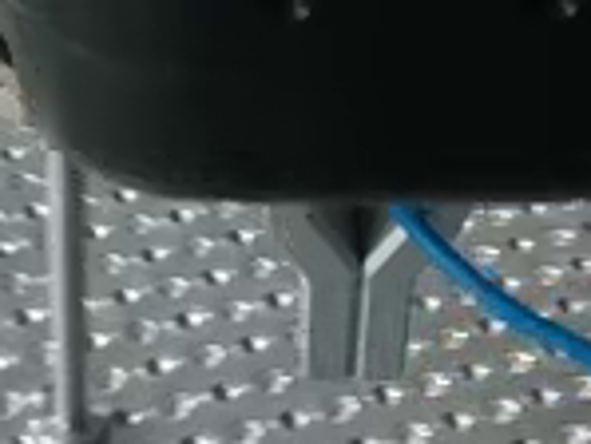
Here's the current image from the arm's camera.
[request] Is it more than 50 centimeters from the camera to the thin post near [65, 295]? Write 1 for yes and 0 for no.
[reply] 0
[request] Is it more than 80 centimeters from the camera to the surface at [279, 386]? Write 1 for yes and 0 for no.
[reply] 0
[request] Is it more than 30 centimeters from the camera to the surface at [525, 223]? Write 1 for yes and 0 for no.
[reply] 1
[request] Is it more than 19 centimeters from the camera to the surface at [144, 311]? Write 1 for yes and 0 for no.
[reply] 1
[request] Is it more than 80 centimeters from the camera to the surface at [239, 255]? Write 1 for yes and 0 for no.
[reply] 0
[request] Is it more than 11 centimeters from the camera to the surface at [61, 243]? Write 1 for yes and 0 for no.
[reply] 1
